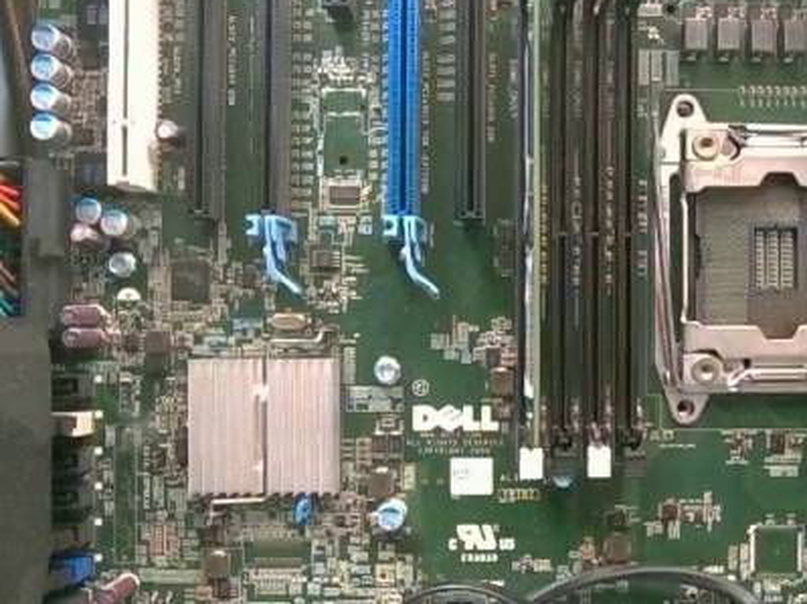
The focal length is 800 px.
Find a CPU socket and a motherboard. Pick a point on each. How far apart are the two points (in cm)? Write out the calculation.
CPU socket: pixel (775, 265), depth ≈ 25.1 cm
Motherboard: pixel (561, 211), depth ≈ 24.7 cm
Gap in the image plane ≈ 7.0 cm
Depth gap = 25.1 − 24.7 = 0.4 cm
Total distance = √(gap in the image plane² + depth gap²) = √(7.0² + 0.4²) = 7.0 cm
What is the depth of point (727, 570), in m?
0.252
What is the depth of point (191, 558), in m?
0.247
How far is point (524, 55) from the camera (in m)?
0.248
